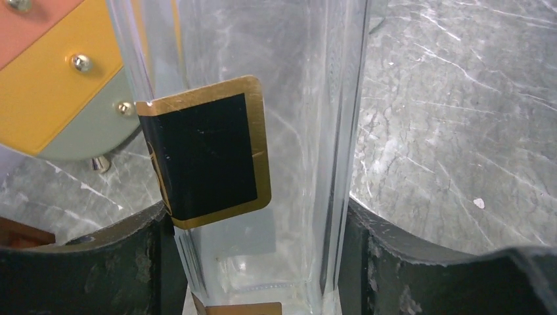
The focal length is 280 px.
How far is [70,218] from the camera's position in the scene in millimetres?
382

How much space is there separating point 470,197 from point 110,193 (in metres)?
0.44

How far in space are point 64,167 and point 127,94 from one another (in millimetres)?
171

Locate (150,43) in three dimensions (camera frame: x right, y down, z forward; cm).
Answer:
(-3.1, -2.8, 6.8)

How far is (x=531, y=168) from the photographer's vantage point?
0.28 m

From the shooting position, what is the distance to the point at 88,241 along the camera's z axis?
78mm

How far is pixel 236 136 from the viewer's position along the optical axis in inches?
3.12

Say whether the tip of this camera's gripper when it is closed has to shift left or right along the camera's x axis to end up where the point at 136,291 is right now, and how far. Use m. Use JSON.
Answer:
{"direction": "left", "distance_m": 0.031}

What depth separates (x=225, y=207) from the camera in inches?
3.51

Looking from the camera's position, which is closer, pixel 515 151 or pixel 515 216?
pixel 515 216

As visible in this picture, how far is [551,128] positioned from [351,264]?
33.4cm

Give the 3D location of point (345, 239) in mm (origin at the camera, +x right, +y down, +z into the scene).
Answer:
(26, 32, 111)

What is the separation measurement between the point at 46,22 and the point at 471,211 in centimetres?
46.8

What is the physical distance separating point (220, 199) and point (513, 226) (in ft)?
0.97

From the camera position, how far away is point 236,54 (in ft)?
0.24

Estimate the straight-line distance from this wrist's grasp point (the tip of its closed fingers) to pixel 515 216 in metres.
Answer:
0.26

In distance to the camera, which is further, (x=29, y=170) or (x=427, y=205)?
(x=29, y=170)

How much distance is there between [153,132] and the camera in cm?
7.5

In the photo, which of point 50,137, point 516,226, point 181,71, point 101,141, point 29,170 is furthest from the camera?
point 29,170

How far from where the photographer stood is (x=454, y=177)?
0.29 m

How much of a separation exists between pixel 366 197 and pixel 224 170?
25.1cm

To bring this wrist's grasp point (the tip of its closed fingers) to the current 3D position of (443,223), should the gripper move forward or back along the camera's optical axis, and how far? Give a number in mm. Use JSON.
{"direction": "forward", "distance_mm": 124}

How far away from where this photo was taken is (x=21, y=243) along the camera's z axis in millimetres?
332

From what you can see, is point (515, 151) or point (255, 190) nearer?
point (255, 190)

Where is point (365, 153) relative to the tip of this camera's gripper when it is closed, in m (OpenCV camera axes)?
(0.109, -0.024, 0.182)

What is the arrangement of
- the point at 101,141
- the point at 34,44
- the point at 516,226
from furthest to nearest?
the point at 101,141 > the point at 34,44 > the point at 516,226

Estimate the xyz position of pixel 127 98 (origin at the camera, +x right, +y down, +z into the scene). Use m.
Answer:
(-0.208, -0.084, 0.390)
